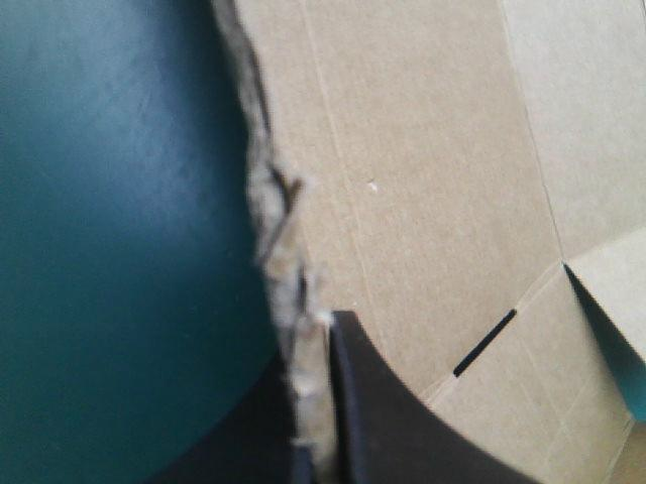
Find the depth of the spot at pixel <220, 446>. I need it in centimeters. About 6.7 cm
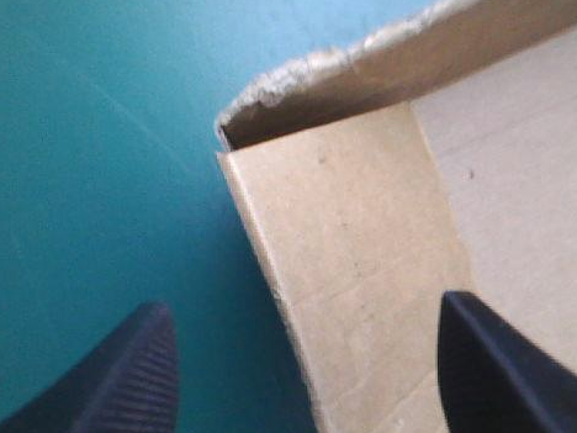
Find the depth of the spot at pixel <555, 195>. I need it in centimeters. About 26.7 cm
